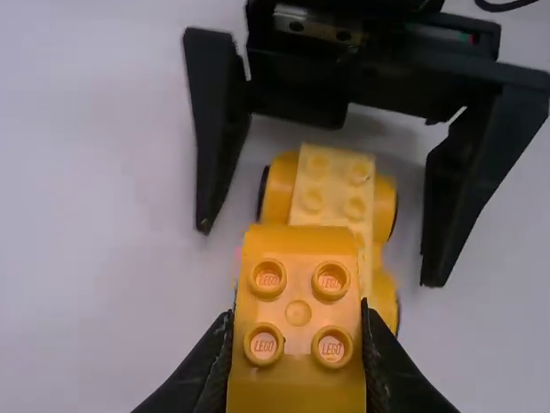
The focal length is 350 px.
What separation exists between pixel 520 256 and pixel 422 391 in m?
0.15

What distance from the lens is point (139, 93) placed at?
208 mm

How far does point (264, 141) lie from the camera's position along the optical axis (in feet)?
0.64

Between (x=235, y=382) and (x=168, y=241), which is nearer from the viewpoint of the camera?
(x=235, y=382)

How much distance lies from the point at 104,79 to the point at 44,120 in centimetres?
4.2

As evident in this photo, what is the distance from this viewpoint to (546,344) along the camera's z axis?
0.492 feet

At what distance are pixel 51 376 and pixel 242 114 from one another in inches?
5.18

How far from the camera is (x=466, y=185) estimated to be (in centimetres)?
13.0

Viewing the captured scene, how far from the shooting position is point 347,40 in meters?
0.14

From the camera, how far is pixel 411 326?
15.0cm

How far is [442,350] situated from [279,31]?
0.496ft

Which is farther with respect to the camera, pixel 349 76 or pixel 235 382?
pixel 349 76

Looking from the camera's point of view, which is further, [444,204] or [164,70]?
[164,70]

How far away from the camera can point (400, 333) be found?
148 mm

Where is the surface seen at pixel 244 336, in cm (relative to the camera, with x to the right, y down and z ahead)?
(-0.7, 3.1, 8.3)

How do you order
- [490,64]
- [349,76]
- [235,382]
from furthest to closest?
[349,76] → [490,64] → [235,382]

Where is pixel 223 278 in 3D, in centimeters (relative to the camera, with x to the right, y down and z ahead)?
(-2.3, 3.2, 15.5)

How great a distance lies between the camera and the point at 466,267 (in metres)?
0.17

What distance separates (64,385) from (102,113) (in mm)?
138

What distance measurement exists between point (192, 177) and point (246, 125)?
39 millimetres

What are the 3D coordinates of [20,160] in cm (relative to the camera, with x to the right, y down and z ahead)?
(-12.9, -2.3, 17.8)

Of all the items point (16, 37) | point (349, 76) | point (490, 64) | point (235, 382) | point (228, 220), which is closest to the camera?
point (235, 382)

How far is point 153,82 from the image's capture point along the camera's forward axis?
0.700ft
